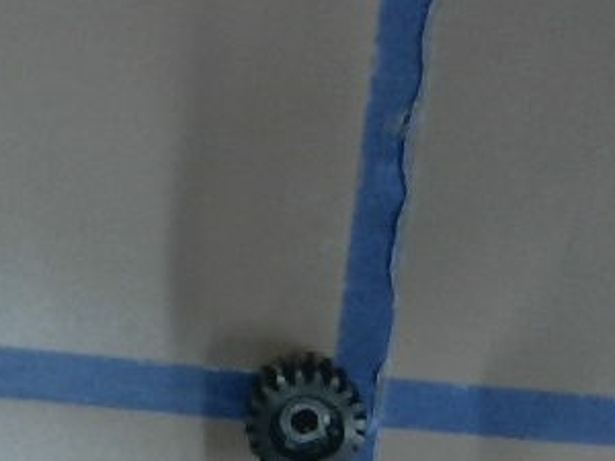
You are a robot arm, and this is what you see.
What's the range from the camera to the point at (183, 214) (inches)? 6.7
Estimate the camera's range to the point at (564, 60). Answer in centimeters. 17.1
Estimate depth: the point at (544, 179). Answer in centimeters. 17.5
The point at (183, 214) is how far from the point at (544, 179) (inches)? 2.6
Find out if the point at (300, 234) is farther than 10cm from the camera Yes
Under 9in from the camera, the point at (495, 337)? Yes
